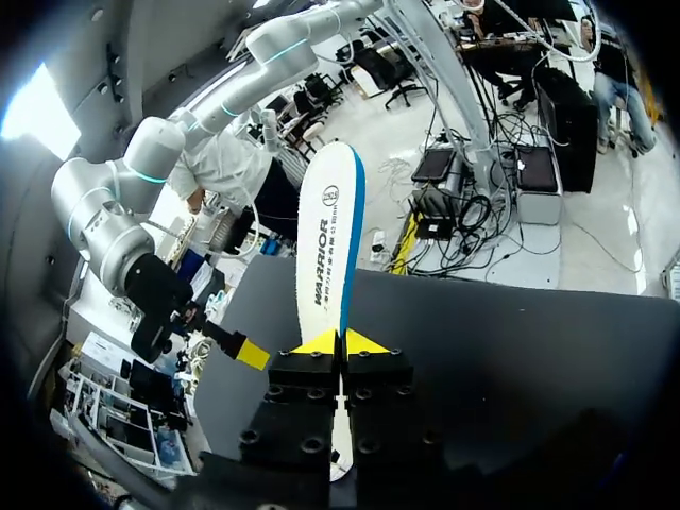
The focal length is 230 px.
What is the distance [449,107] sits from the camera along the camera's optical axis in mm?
1857

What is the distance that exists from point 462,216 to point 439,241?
0.633ft

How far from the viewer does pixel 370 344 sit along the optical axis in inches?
3.81

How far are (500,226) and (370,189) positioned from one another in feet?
4.013

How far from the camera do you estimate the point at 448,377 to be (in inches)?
9.10

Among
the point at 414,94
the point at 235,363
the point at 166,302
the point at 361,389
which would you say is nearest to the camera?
the point at 361,389

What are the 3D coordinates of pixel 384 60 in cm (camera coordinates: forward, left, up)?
(203.2, -52.6, 239.1)

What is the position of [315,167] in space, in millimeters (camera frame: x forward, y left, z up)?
(135, 17, 53)

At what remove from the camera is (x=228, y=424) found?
0.415 metres

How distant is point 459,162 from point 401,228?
0.600 m

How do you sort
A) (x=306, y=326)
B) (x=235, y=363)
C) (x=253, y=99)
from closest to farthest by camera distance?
1. (x=306, y=326)
2. (x=253, y=99)
3. (x=235, y=363)

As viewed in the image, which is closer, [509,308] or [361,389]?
[361,389]

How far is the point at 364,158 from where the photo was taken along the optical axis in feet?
7.386

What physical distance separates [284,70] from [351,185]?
47.7 cm

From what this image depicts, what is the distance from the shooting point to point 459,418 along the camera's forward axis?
7.50 inches

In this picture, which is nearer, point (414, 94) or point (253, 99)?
point (253, 99)

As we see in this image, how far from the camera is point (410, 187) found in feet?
5.309

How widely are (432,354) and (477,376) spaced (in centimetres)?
7.2

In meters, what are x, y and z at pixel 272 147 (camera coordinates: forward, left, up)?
(1.743, 0.604, 0.897)

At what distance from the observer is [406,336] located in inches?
11.91

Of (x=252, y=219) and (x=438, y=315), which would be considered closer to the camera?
(x=438, y=315)

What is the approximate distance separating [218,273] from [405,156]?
185.6 centimetres

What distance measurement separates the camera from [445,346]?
10.15 inches
